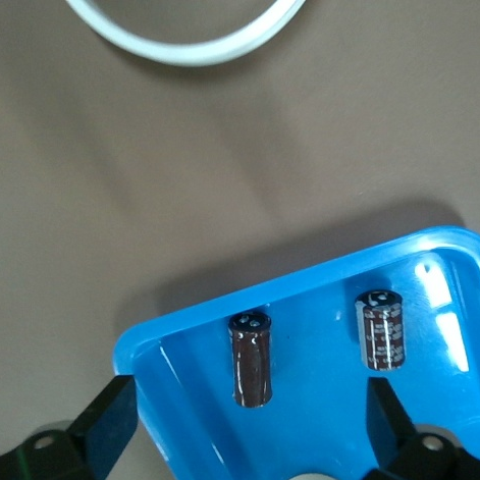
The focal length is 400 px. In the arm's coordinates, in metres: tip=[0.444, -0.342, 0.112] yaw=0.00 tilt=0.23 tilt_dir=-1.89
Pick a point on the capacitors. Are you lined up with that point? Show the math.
Capacitors: pixel (251, 359)
Where the gripper would land: (269, 306)
Offset right in the image ≈ -0.013 m
Offset up in the image ≈ -0.040 m
Image right, in the arm's axes = (cos(yaw), sin(yaw)) = (cos(0.00), sin(0.00)) = (1.000, 0.000)
Image up, in the arm's axes = (-sin(yaw), cos(yaw)) = (0.000, 1.000)
Move = offset right × image right + offset up × image up = -0.013 × (1.000, 0.000) + (-0.040) × (0.000, 1.000) = (-0.013, -0.040) m
New position = tip + move = (0.444, -0.342) + (-0.013, -0.040) = (0.431, -0.382) m
Length of the move = √((-0.013)² + (-0.040)²) = 0.042 m
Lined up (within 0.02 m)? 0.042 ≥ 0.02, so no
